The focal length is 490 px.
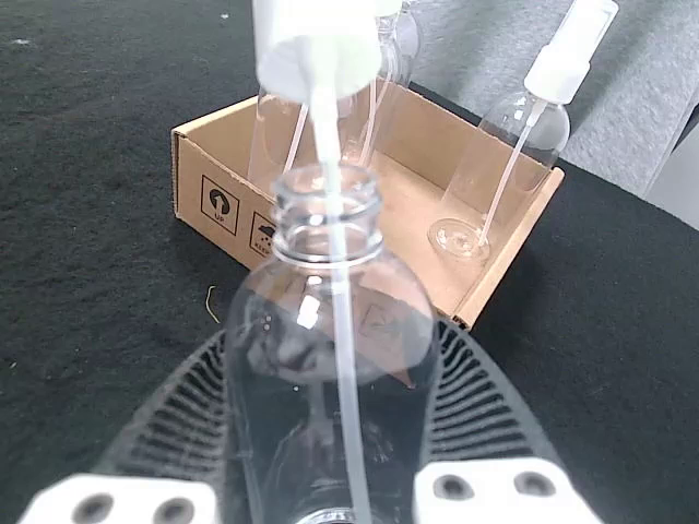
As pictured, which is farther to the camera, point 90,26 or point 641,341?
point 90,26

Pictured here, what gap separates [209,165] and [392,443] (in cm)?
15.4

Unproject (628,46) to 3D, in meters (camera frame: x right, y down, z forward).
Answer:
(0.227, -0.168, 0.397)

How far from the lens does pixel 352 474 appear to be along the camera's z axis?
9.5cm

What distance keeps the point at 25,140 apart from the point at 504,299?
10.61 inches

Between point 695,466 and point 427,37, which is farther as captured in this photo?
point 427,37

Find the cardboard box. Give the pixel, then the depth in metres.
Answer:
(217, 192), 0.219 metres

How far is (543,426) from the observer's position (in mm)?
219

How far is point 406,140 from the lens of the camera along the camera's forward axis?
31.3cm

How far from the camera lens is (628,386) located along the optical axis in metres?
0.25

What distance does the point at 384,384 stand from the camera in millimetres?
93

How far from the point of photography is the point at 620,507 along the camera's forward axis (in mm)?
201

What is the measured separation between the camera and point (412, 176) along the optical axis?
0.32 m

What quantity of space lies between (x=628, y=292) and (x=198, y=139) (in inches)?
10.15

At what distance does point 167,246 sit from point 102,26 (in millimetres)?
228

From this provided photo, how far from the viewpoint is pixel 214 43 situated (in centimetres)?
38.9

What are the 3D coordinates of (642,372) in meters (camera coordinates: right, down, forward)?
(0.153, 0.060, 0.256)

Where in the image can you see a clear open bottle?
(327, 326)

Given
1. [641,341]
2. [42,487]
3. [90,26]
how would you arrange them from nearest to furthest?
[42,487] < [641,341] < [90,26]
